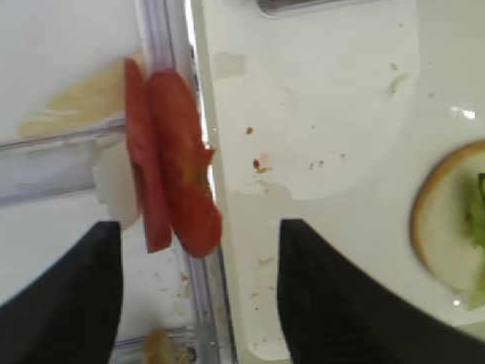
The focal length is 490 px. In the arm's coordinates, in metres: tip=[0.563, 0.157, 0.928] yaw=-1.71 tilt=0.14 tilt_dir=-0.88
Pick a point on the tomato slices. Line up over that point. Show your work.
Tomato slices: pixel (172, 164)
Where the gripper would land: (176, 147)
Error right in the picture ≈ -0.002 m
Error up in the picture ≈ -0.009 m
Picture right, in the arm's axes = (cos(yaw), sin(yaw)) = (cos(-1.71), sin(-1.71)) = (-0.139, -0.990)
Picture up, in the arm's axes = (-sin(yaw), cos(yaw)) = (0.990, -0.139)
Move = error right * picture right + error up * picture up = -0.002 * (-0.139, -0.990) + (-0.009) * (0.990, -0.139) = (-0.009, 0.003) m
Goal = tip + move = (0.563, 0.157) + (-0.009, 0.003) = (0.554, 0.160) m
Length of the move = sqrt((-0.009)^2 + 0.003^2) = 0.009 m
Lined up to begin with (within 0.02 m)? 0.009 < 0.02, so yes
